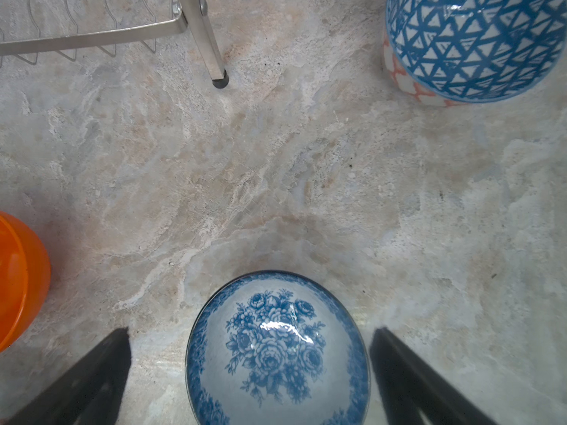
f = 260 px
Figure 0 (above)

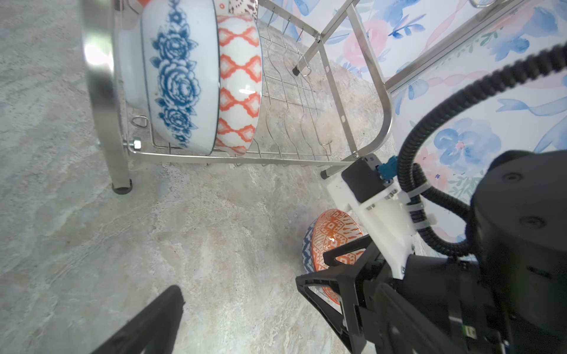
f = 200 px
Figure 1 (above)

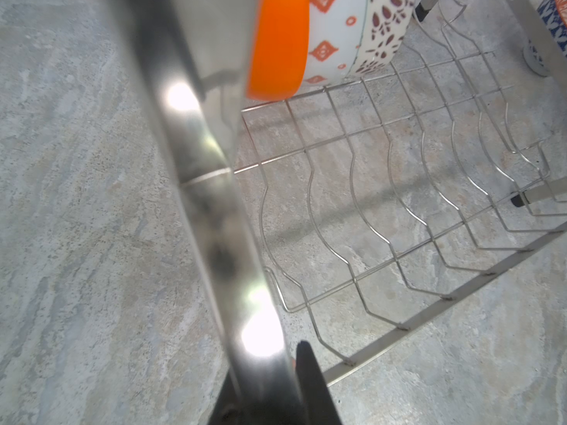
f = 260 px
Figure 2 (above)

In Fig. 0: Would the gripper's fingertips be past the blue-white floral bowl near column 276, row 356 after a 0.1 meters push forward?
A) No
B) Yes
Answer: B
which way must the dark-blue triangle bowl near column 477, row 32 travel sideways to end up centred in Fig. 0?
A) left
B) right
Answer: A
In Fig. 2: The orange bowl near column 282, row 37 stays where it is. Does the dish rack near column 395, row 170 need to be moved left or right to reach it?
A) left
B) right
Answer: A
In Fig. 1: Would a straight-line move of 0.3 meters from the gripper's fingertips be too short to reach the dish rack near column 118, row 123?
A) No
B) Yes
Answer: A
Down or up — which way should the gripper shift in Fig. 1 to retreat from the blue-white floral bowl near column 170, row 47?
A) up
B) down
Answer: B
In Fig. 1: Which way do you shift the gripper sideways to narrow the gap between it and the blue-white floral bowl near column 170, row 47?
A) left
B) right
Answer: A
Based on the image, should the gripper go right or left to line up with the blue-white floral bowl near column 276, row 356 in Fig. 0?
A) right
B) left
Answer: A
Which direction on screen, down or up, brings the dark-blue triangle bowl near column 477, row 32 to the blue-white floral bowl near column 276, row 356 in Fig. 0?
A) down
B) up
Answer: A
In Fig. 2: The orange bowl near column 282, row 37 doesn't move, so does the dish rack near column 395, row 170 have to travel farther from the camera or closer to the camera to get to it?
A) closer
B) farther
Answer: A
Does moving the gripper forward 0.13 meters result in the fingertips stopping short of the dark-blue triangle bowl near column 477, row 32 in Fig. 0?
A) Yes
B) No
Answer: A
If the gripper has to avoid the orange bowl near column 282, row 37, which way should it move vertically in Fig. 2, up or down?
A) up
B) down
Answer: B
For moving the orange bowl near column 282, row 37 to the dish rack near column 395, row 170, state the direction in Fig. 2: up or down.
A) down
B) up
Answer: A
